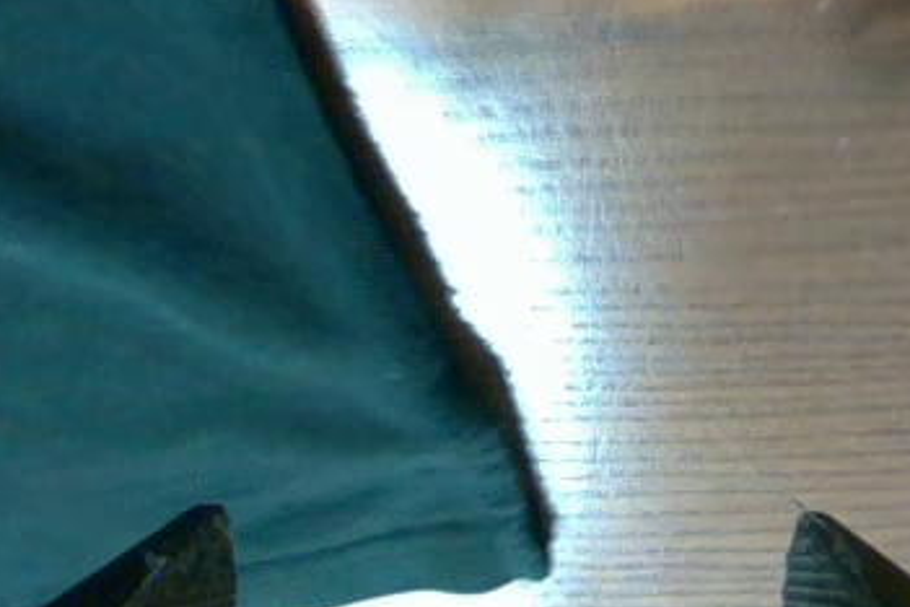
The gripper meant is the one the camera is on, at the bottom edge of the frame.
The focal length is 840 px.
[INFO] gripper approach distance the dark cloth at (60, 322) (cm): 7.1
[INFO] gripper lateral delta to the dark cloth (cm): left: 8.8
